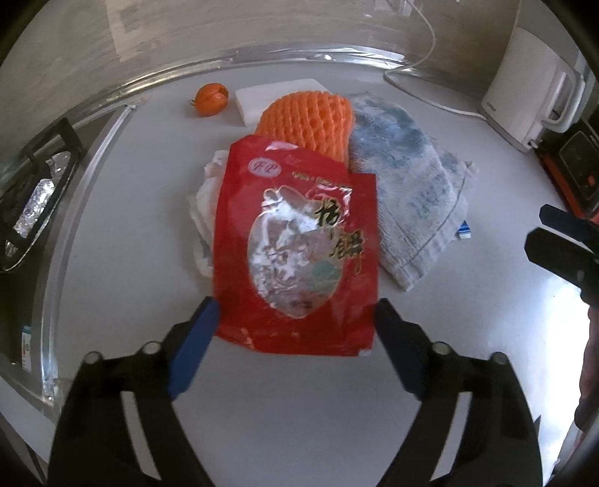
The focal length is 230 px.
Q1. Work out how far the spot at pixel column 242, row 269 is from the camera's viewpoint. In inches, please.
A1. 4.3

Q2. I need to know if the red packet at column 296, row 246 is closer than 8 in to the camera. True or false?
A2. true

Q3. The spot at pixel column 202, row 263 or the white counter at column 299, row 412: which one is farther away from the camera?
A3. spot at pixel column 202, row 263

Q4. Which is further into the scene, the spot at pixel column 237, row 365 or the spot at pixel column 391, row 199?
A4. spot at pixel column 391, row 199

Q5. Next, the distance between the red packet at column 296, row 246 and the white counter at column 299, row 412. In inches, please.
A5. 3.6

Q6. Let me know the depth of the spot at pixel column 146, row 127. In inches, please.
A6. 8.5

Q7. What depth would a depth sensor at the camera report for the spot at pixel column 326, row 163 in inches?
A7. 5.3

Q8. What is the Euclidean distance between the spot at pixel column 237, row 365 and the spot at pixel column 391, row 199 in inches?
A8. 5.6

